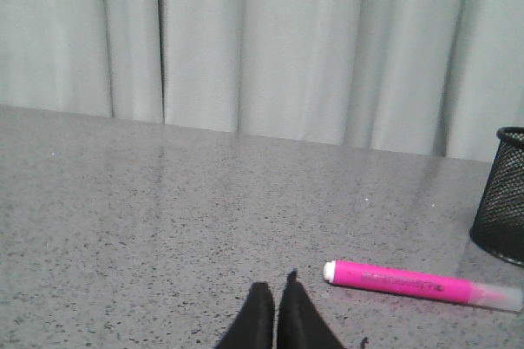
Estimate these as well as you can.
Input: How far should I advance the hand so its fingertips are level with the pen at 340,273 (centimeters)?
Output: 15.1
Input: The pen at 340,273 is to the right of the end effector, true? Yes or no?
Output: Yes.
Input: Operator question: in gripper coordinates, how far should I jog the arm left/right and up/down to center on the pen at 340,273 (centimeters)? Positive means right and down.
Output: [4.4, 8.0]
